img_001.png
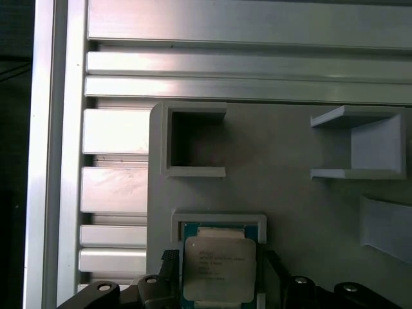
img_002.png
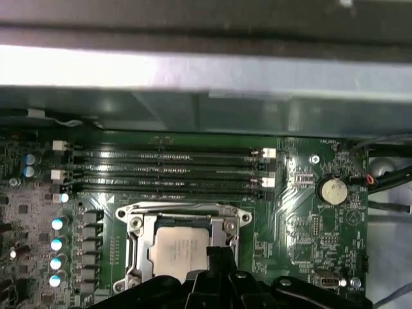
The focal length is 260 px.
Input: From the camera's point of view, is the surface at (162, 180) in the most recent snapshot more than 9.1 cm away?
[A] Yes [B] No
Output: A
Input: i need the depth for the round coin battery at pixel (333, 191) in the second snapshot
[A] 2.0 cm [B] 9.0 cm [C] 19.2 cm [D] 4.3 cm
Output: C
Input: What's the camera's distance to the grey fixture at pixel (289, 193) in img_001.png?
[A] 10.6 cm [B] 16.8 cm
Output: B
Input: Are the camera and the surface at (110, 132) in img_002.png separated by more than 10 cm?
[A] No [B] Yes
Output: B
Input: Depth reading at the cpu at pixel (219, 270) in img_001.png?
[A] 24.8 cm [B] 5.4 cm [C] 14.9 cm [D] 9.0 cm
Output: C
